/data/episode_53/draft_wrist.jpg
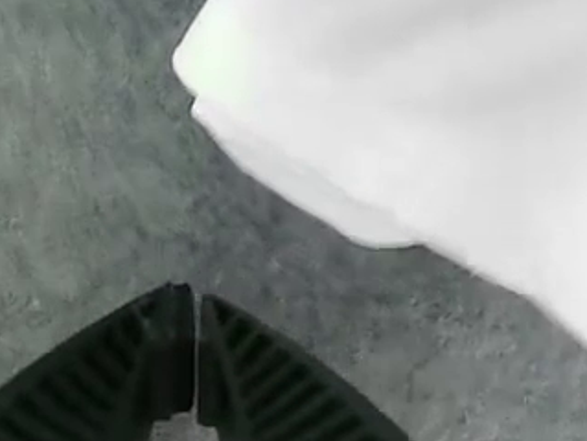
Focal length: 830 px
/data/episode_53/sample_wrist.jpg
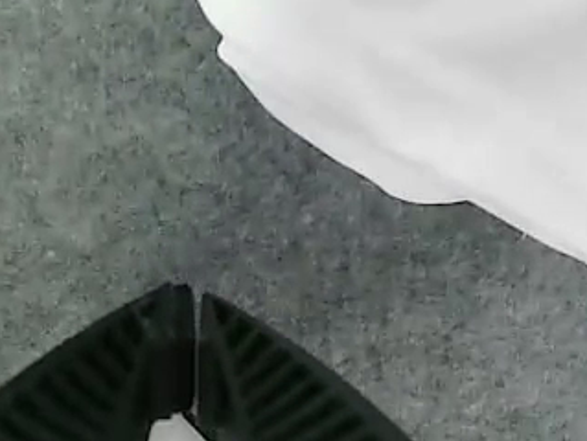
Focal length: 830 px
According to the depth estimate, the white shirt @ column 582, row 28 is 5.9 in from the camera.
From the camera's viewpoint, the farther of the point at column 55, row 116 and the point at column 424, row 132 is the point at column 55, row 116.
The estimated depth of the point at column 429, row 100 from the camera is 6.1 in.
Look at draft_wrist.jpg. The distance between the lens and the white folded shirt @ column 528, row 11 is 6.6 in.
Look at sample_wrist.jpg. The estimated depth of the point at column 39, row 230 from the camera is 8.7 in.
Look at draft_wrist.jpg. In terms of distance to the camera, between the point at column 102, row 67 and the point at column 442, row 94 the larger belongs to the point at column 102, row 67.
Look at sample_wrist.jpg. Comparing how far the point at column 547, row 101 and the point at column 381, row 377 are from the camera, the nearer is the point at column 547, row 101.
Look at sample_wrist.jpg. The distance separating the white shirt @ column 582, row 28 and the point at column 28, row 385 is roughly 4.4 in.
